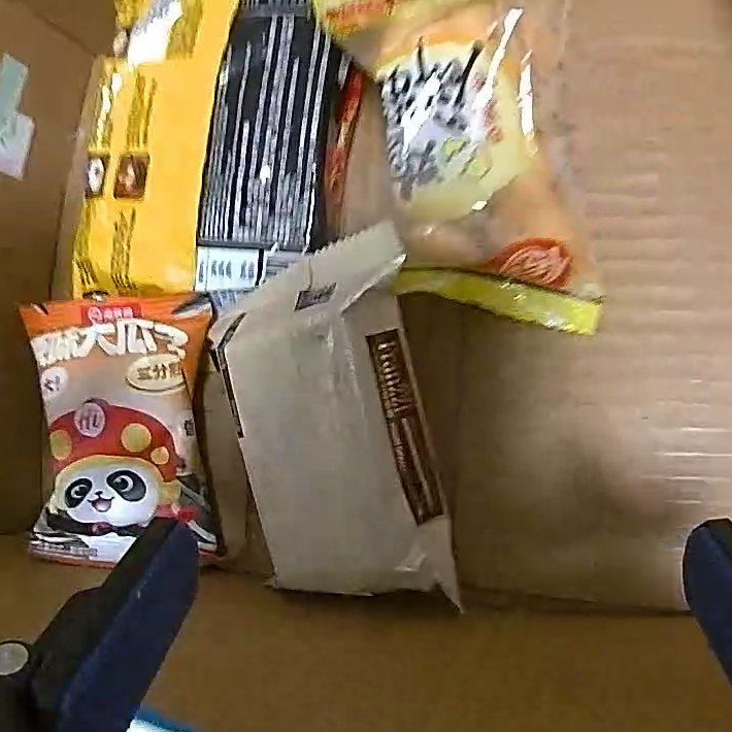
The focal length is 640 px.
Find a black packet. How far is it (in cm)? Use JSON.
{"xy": [273, 123], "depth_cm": 19.8}
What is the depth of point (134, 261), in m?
0.206
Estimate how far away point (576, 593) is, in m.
0.187
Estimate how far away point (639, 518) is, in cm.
18.5
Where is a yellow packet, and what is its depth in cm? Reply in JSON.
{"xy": [144, 143], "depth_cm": 20.2}
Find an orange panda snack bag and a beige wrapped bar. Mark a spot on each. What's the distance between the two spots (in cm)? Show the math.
Orange panda snack bag: at (119, 427), depth ≈ 19.7 cm
Beige wrapped bar: at (340, 432), depth ≈ 17.4 cm
Offset in the image plane ≈ 8.1 cm
Depth offset = 19.7 - 17.4 = 2.3 cm
Distance = √(offset in the image plane² + depth offset²) = √(8.1² + 2.3²) = 8.4 cm
